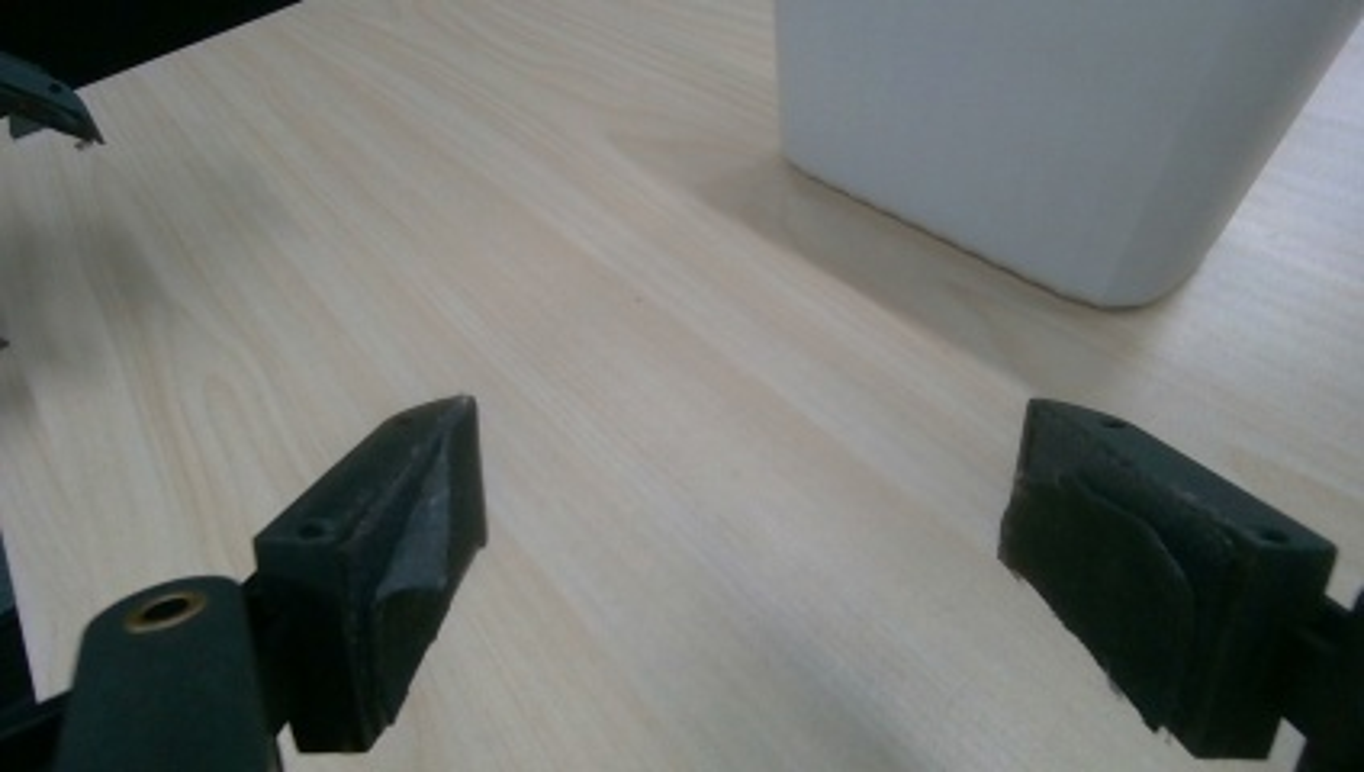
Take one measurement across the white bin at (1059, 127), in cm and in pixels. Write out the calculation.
Physical span ≈ 13.7 cm
Edge pixels: (786, 152), (1269, 152)
Span in pixels = 1269 - 786 = 483 px
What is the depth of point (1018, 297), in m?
0.213
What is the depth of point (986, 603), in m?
0.158
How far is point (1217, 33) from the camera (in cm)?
13.9
